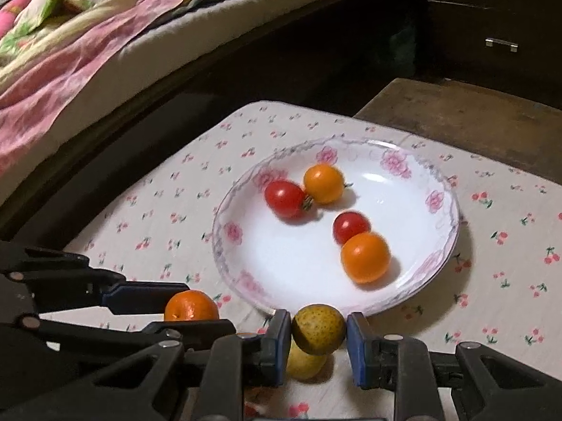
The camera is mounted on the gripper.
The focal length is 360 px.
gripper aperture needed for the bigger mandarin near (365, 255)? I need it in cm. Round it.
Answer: 3 cm.
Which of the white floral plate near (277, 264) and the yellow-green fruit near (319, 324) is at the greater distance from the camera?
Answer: The white floral plate.
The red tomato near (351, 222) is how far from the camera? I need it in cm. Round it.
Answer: 26 cm.
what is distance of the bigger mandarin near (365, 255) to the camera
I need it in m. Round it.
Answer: 0.23 m.
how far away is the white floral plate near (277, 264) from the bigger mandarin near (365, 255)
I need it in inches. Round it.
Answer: 3 in.
